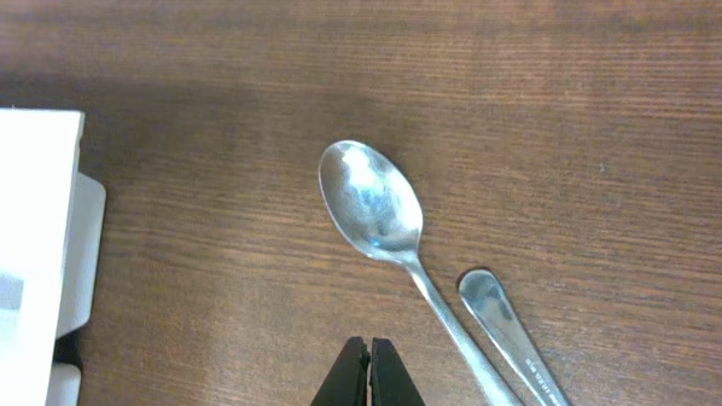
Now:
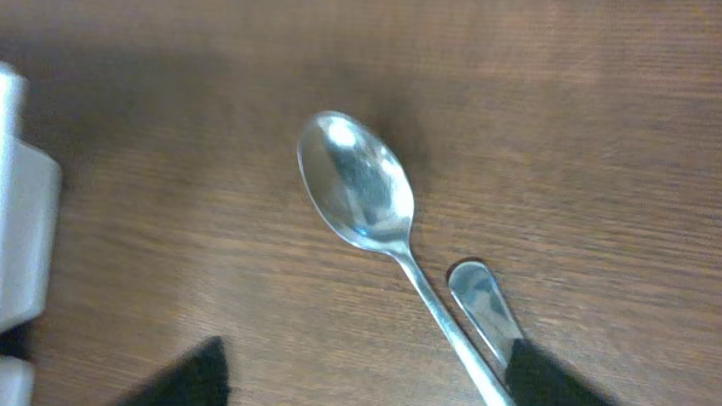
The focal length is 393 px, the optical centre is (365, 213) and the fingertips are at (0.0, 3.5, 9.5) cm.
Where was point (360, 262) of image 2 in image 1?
[377, 272]
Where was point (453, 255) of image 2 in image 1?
[462, 264]
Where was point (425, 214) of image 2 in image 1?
[435, 227]
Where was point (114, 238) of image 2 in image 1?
[153, 254]
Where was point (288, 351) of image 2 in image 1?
[315, 354]
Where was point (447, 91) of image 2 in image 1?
[453, 116]
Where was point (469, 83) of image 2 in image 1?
[472, 109]
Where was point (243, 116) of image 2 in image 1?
[269, 142]
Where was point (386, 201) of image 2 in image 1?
[397, 215]
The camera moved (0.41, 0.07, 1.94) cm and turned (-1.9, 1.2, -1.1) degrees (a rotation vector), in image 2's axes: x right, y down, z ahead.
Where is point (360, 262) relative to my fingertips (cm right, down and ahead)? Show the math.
Match in image 1: (377, 272)
Lens distortion: small
With the camera's turn undone = (377, 272) rotated by (1.9, -1.2, 1.1) degrees = (368, 259)
Parallax in x = 368 - 360 = 8 px, too small to triangulate
Depth by eye ~ 18.2 cm
Right of the camera = (x - centre x) * depth / focal length = (360 - 365) * 18.2 / 393 = -0.2 cm
Down from the camera = (y - centre y) * depth / focal length = (262 - 213) * 18.2 / 393 = 2.3 cm
From the fingertips = (right, down, depth) - fingertips = (-0.2, 2.3, 18.2) - (0.0, 3.5, 9.5) = (-0.2, -1.2, 8.7) cm
Between the fingers? no
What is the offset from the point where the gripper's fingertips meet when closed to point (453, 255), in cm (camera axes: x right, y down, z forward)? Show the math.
Match in image 1: (462, 264)
Lens distortion: small
With the camera's turn undone = (462, 264) rotated by (1.9, -1.2, 1.1) degrees = (452, 252)
Parallax in y = 252 - 255 = -3 px, too small to triangulate
Depth by eye ~ 17.7 cm
Right of the camera = (x - centre x) * depth / focal length = (453 - 365) * 17.7 / 393 = 4.0 cm
Down from the camera = (y - centre y) * depth / focal length = (255 - 213) * 17.7 / 393 = 1.9 cm
From the fingertips = (right, down, depth) - fingertips = (4.0, 1.9, 17.7) - (0.0, 3.5, 9.5) = (4.0, -1.6, 8.2) cm
Between the fingers? no
